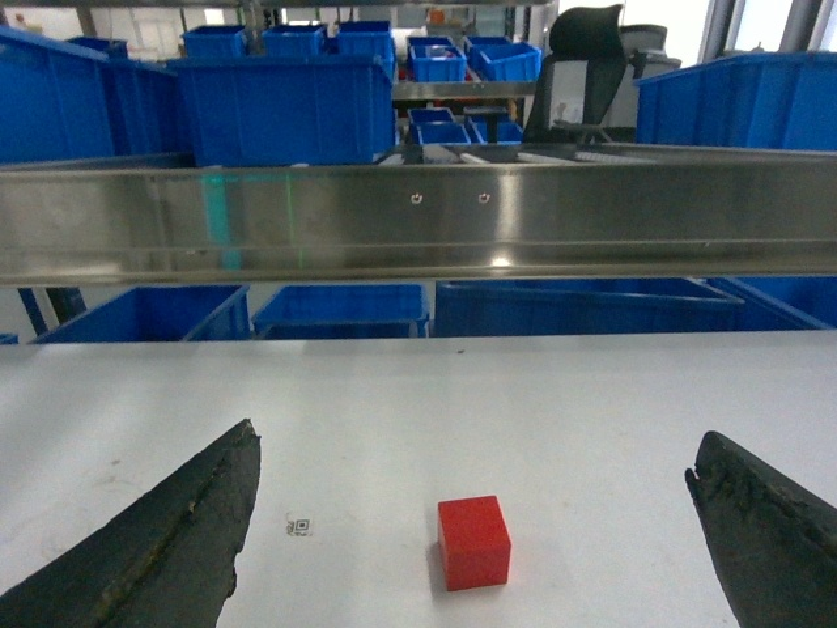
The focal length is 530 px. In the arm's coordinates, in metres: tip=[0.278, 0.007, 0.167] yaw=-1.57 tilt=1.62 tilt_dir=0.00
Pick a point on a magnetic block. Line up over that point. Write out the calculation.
Magnetic block: pixel (471, 542)
Going straight down, the gripper lands: below the image
Error right in the image ≈ 0.010 m
Error up in the image ≈ 0.119 m
Image right, in the arm's axes = (cos(yaw), sin(yaw)) = (cos(-1.57), sin(-1.57)) = (0.001, -1.000)
Image up, in the arm's axes = (-sin(yaw), cos(yaw)) = (1.000, 0.001)
Move = error right × image right + error up × image up = 0.010 × (0.001, -1.000) + 0.119 × (1.000, 0.001) = (0.119, -0.010) m
New position = tip + move = (0.278, 0.007) + (0.119, -0.010) = (0.397, -0.003) m
Distance to move = √(0.119² + (-0.010)²) = 0.119 m
Lined up already (within 0.02 m)? 0.119 ≥ 0.02, so no
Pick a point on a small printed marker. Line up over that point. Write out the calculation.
Small printed marker: pixel (300, 526)
Going straight down, the gripper lands: below the image
Error right in the image ≈ -0.097 m
Error up in the image ≈ 0.160 m
Image right, in the arm's axes = (cos(yaw), sin(yaw)) = (cos(-1.57), sin(-1.57)) = (0.001, -1.000)
Image up, in the arm's axes = (-sin(yaw), cos(yaw)) = (1.000, 0.001)
Move = error right × image right + error up × image up = -0.097 × (0.001, -1.000) + 0.160 × (1.000, 0.001) = (0.160, 0.097) m
New position = tip + move = (0.278, 0.007) + (0.160, 0.097) = (0.438, 0.104) m
Distance to move = √(0.160² + 0.097²) = 0.187 m
Lined up already (within 0.02 m)? 0.187 ≥ 0.02, so no
